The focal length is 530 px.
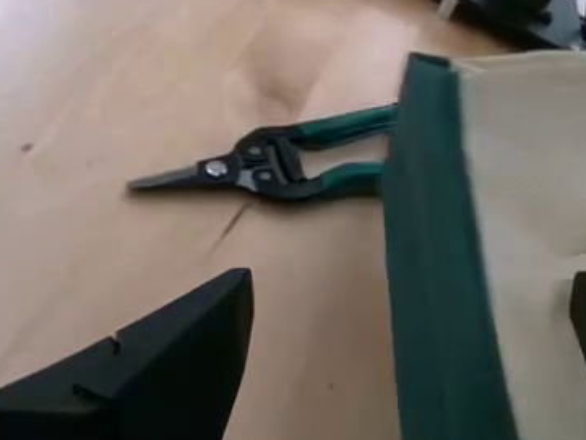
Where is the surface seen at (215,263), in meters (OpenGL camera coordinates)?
(-0.030, -0.017, -0.216)

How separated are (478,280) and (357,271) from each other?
0.09 m

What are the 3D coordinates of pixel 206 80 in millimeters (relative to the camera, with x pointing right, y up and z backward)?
(-43, 71, -276)

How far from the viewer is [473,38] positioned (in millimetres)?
388

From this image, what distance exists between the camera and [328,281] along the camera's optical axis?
22.5 centimetres

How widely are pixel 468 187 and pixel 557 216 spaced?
0.03 m

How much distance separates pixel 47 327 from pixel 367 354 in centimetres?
11.3

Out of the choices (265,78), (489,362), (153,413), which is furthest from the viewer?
(265,78)

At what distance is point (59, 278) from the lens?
0.20 m

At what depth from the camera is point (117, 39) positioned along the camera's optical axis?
0.28m

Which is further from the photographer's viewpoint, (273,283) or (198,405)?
(273,283)

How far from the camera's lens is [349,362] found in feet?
0.67

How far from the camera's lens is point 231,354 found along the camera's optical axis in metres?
0.10

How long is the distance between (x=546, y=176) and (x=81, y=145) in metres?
0.18

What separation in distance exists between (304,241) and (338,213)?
0.98 inches

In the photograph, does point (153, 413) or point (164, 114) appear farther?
point (164, 114)

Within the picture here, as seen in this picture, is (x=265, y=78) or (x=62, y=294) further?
(x=265, y=78)

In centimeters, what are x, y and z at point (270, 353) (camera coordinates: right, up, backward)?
(-0.8, -4.9, -20.0)

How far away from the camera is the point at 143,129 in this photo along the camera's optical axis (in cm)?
24.6

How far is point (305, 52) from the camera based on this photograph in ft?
1.03

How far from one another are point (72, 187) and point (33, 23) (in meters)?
0.10

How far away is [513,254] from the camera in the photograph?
0.490 ft

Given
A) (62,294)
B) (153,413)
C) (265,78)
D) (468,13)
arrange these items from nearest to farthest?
(153,413), (62,294), (265,78), (468,13)
